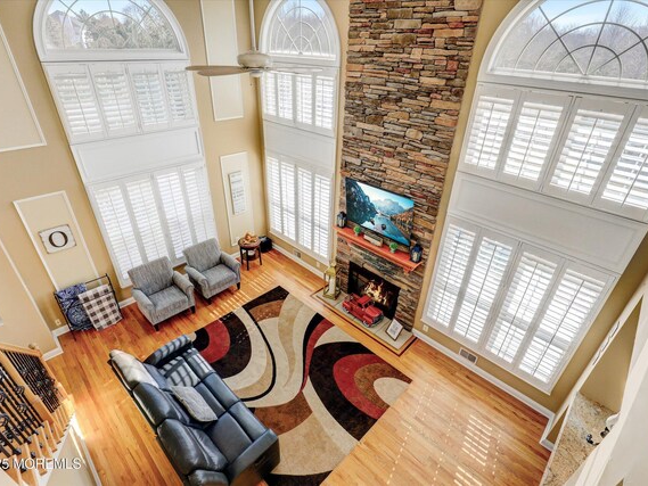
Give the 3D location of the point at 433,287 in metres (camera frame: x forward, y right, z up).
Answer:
(5.45, 1.78, -0.72)

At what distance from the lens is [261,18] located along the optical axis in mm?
6257

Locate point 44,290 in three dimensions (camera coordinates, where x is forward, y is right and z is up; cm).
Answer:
(556, -449, -77)

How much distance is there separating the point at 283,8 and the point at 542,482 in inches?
300

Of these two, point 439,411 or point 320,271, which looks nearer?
point 439,411

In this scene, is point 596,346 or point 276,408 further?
point 276,408

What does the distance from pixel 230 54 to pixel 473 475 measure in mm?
7640

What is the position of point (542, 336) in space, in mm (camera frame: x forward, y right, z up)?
(4470, 2929, -1249)

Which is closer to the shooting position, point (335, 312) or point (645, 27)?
point (645, 27)

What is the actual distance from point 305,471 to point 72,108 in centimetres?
594

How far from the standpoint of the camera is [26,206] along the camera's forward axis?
503 cm

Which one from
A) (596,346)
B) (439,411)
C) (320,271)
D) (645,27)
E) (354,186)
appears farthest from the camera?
(320,271)

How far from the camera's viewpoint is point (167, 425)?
343 cm

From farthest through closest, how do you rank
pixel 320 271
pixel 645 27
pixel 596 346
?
pixel 320 271
pixel 596 346
pixel 645 27

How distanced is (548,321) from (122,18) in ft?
24.3

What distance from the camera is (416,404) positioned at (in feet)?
16.3

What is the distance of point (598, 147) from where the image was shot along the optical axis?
11.4 feet

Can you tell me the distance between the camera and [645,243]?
343 centimetres

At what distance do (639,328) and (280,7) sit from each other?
6.79 meters

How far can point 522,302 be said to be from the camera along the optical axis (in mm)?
4526

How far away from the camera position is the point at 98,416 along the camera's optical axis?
4736mm

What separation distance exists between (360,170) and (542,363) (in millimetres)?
3923

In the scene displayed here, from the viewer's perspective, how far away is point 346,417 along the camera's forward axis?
476 cm
